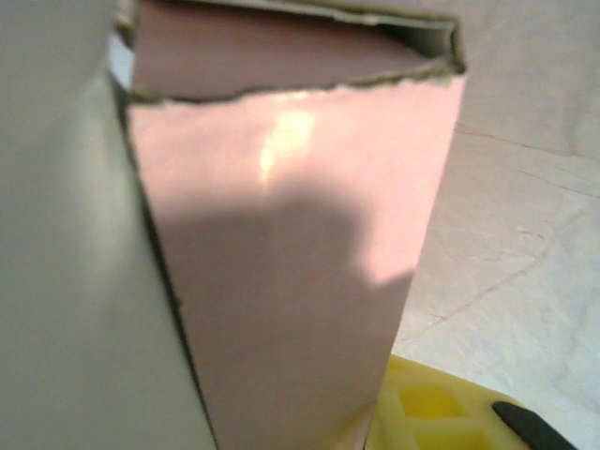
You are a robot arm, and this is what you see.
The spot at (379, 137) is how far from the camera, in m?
It's 0.045 metres away.
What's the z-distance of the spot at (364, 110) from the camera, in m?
Around 0.043 metres.
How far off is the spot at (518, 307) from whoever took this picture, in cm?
I'd estimate 14.1 centimetres.
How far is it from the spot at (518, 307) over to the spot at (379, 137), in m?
Approximately 0.129 metres.
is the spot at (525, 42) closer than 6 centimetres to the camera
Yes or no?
No.
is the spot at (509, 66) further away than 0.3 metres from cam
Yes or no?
No.
